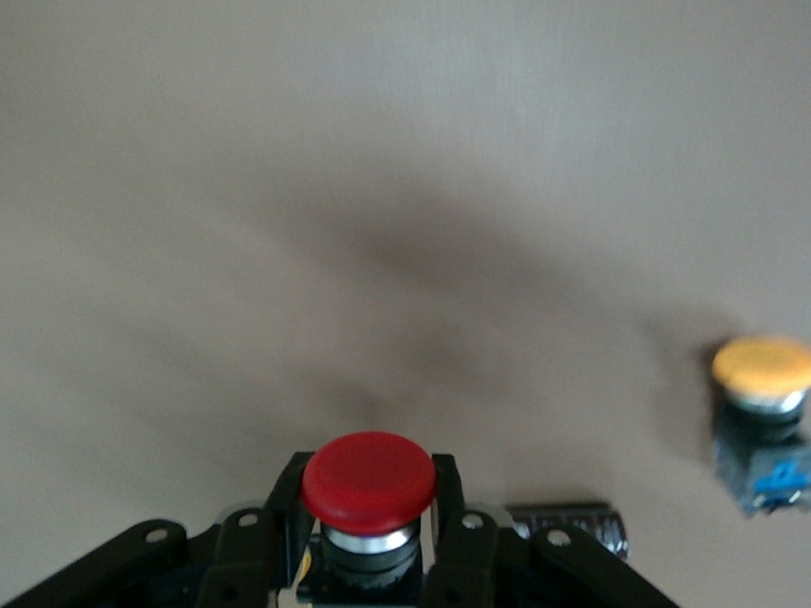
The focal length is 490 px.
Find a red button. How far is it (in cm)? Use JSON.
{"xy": [370, 481], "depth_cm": 12.6}
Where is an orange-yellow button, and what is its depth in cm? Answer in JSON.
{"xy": [769, 366], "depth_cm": 21.0}
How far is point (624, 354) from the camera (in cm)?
24.5
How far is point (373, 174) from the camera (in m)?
0.229
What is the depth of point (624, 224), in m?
0.225
